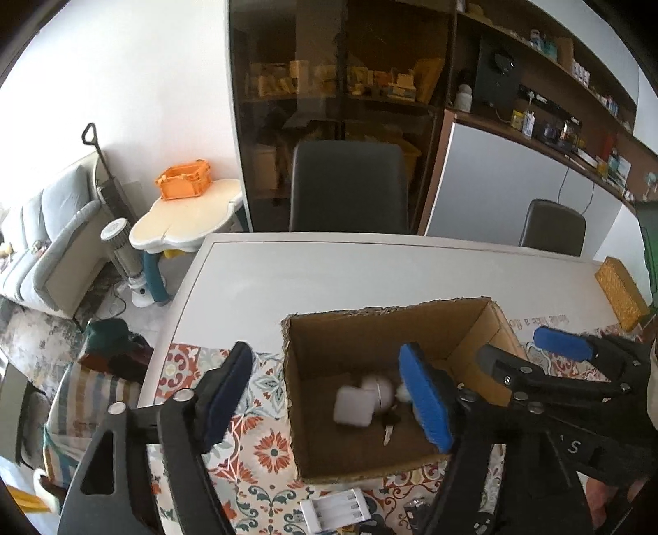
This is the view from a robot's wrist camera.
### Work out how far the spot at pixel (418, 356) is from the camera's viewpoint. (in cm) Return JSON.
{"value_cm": 11.0}

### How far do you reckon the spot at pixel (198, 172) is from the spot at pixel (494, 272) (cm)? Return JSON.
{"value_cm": 136.3}

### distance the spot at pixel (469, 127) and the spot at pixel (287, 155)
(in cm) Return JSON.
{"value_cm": 80.8}

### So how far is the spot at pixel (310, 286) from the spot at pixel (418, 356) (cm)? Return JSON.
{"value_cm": 35.8}

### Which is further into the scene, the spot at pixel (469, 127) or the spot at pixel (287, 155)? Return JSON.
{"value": "spot at pixel (287, 155)"}

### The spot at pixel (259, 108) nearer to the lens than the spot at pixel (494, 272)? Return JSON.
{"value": false}

